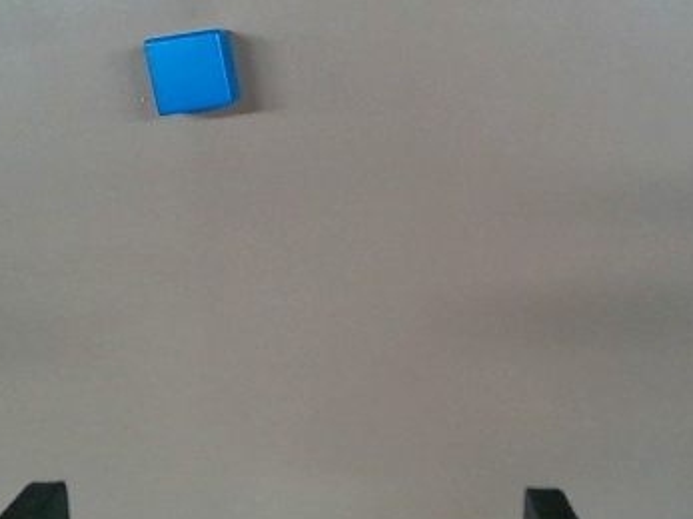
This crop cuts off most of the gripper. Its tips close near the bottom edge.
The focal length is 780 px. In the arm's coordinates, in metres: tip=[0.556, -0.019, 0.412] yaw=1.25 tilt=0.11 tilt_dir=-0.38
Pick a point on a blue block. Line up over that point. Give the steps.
Blue block: at (188, 66)
Spot straight below the gripper: (339, 181)
Gap right in the image: about -0.095 m
Gap up in the image: about 0.085 m
Image right, in the arm's axes = (cos(yaw), sin(yaw)) = (cos(1.25), sin(1.25)) = (0.315, 0.949)
Image up, in the arm's axes = (-sin(yaw), cos(yaw)) = (-0.949, 0.315)
Move = gap right * image right + gap up * image up = -0.095 * (0.315, 0.949) + 0.085 * (-0.949, 0.315) = (-0.111, -0.063) m
Goal = tip + move = (0.556, -0.019) + (-0.111, -0.063) = (0.445, -0.082) m
Distance to move = sqrt((-0.111)^2 + (-0.063)^2) = 0.128 m
Already lined up (within 0.02 m)? 0.128 >= 0.02, so no
